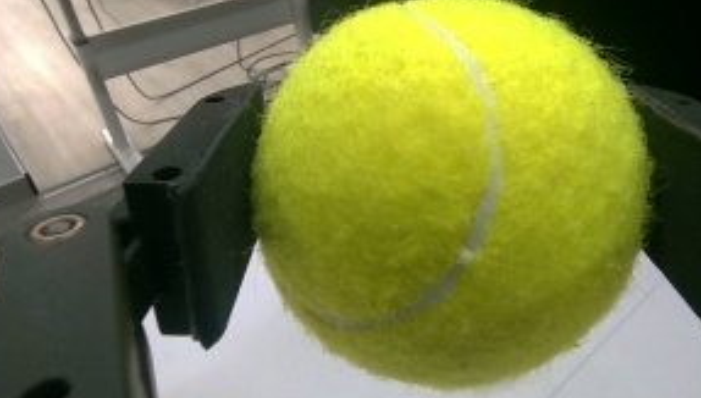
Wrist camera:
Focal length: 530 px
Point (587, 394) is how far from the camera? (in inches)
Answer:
12.3 inches
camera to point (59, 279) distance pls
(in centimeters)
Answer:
6.8 centimeters
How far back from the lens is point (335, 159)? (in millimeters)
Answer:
82 millimeters
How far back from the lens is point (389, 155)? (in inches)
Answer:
3.0 inches
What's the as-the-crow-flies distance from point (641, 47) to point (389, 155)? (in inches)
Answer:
53.9 inches
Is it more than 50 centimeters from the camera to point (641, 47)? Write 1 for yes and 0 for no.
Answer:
1
